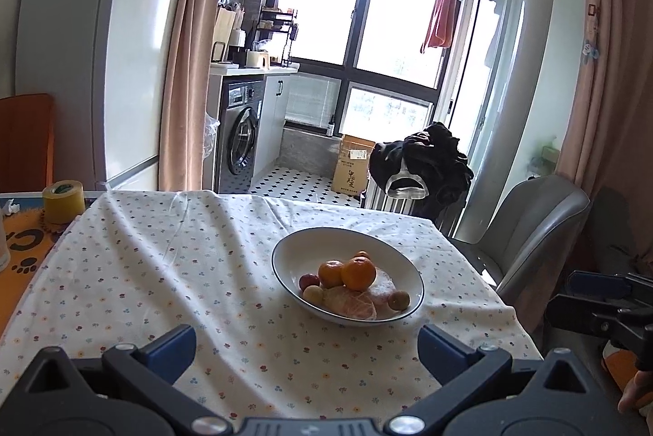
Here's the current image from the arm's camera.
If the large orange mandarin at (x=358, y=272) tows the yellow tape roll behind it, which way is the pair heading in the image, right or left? Right.
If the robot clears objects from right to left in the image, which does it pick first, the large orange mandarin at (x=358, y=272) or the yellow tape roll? The large orange mandarin.
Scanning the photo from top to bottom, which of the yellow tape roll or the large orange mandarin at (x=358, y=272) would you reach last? The large orange mandarin.
